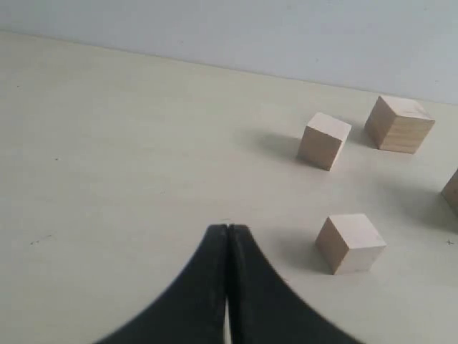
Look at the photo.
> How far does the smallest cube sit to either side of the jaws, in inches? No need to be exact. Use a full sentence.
Lining my fingers up with the smallest cube takes a sideways move of 4in right.
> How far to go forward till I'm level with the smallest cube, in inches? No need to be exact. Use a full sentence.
Along the gripper's pointing direction, the smallest cube lies ahead of the fingertips by 6in.
